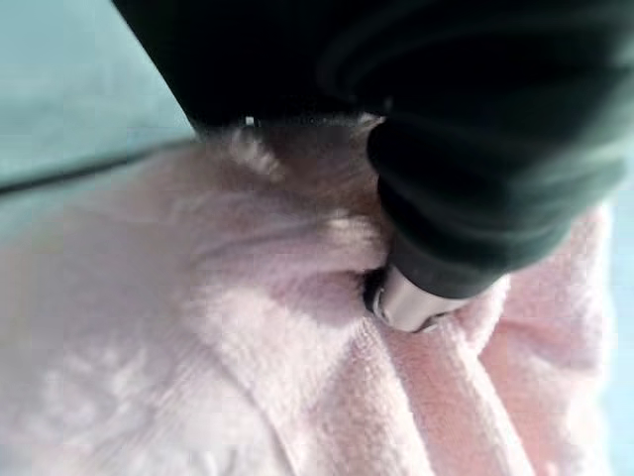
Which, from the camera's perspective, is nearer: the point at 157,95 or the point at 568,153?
the point at 568,153

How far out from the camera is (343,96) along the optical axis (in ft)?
0.216

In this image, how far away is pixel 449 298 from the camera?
2.96 inches

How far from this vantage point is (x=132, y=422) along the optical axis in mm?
112

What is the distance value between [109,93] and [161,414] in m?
0.138

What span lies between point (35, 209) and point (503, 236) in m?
0.181

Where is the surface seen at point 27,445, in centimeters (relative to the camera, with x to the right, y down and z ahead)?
(-10.8, 6.8, 11.0)

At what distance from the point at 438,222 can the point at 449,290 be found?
0.018 metres

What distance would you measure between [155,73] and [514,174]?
0.526ft

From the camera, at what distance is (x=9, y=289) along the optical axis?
129mm

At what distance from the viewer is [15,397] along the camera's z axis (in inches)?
4.44

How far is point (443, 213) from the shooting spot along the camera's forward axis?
65mm

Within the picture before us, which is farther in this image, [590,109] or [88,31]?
[88,31]

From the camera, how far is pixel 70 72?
13.4 cm

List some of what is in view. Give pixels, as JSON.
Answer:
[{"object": "towel", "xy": [197, 327]}]

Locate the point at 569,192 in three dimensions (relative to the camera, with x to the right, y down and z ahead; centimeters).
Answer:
(4.3, -1.1, 5.4)

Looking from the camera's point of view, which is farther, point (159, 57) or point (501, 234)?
point (159, 57)

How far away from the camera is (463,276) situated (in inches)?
2.93
